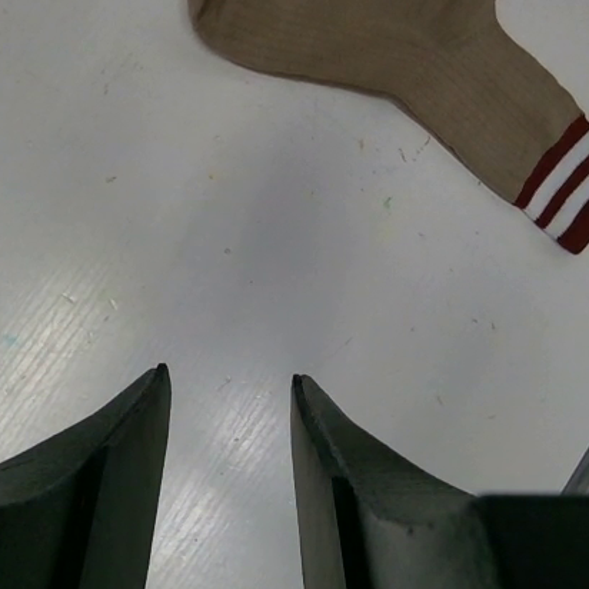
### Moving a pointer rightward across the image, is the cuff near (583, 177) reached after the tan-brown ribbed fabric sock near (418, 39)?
yes

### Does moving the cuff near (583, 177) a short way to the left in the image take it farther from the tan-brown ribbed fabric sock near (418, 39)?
no

